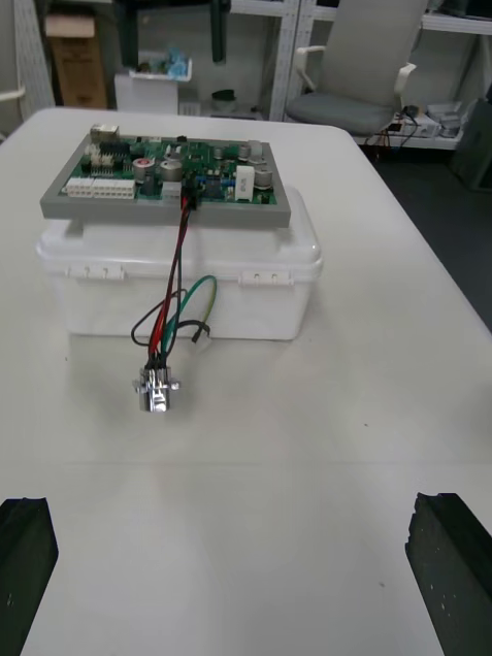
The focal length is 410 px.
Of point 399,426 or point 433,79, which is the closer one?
point 399,426

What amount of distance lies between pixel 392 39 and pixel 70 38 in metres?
1.659

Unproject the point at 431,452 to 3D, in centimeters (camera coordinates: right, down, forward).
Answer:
(15.9, 10.7, 34.7)

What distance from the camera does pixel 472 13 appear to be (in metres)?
2.326

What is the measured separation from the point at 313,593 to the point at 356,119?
7.113 feet

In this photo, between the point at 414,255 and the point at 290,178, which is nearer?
the point at 414,255

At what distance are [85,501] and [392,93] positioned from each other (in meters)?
2.273

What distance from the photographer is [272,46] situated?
238.3 centimetres

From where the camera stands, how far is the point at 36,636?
23.1cm

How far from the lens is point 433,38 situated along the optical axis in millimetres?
2567

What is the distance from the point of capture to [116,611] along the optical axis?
9.57 inches

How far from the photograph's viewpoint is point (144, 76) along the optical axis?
2316 mm

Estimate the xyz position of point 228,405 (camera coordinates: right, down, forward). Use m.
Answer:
(-0.016, 0.070, 0.364)

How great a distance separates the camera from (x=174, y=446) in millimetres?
329

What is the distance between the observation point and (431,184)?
2.609 meters

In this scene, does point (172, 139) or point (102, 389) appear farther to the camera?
point (172, 139)

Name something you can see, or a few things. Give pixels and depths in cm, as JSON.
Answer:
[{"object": "round metal socket", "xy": [154, 390], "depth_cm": 28.9}, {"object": "plug", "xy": [187, 200], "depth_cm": 31.6}, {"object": "board", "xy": [167, 178], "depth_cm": 34.0}]

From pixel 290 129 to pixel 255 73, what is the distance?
2.034 metres
